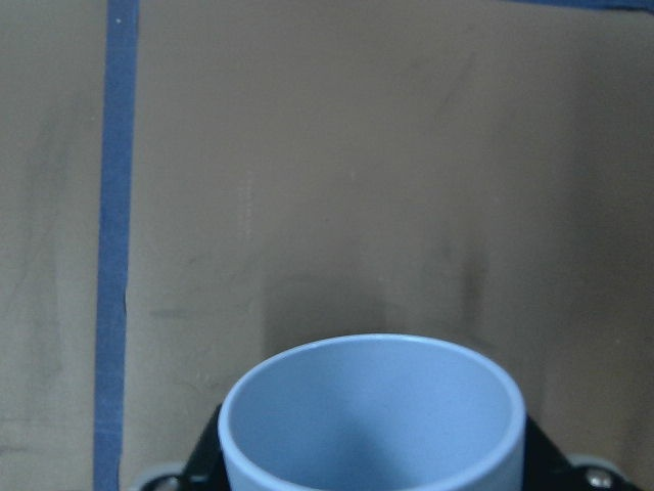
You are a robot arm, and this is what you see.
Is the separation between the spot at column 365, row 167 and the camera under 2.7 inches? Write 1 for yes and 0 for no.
0
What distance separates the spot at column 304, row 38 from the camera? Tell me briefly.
About 6.3 inches from the camera.
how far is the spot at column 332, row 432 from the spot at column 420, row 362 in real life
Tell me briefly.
About 1.4 inches apart.
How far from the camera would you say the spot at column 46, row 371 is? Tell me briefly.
Close to 6.4 inches.
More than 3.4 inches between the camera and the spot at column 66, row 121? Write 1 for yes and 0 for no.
1
